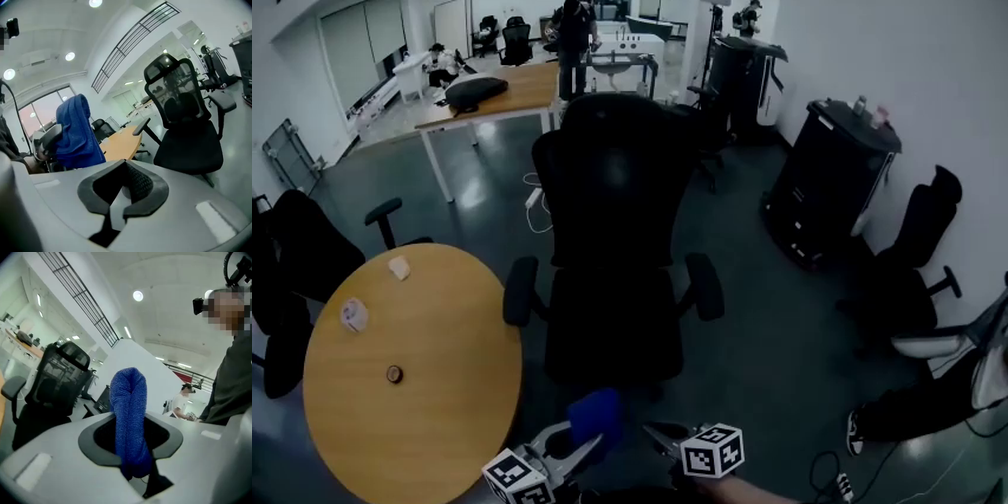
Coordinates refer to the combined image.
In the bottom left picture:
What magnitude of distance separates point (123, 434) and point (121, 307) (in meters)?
4.980

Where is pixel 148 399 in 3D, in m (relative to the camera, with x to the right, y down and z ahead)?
(0.707, 0.686, 2.201)

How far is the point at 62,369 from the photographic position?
1.831 feet

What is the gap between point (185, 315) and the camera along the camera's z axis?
98.99 inches

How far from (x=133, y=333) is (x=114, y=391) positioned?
5.738 metres

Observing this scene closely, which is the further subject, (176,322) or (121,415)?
(176,322)

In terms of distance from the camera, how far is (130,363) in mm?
3049

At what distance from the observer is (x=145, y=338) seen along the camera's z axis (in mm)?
6019

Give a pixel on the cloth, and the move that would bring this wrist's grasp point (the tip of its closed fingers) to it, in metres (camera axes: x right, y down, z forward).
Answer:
[128, 395], offset (-0.009, -0.028, -0.021)

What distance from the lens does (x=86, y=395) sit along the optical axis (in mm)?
2742

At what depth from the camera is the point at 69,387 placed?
62.6 centimetres

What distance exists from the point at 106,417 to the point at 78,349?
0.784 m

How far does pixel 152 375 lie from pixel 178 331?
3.919m

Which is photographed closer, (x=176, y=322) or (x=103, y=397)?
(x=103, y=397)

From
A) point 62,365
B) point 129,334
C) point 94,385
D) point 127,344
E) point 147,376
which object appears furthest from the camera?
point 129,334

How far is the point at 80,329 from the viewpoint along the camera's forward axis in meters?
2.673

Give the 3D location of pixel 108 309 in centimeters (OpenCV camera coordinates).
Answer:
(-95.2, -349.5, 290.3)

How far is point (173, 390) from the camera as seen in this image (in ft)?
6.653
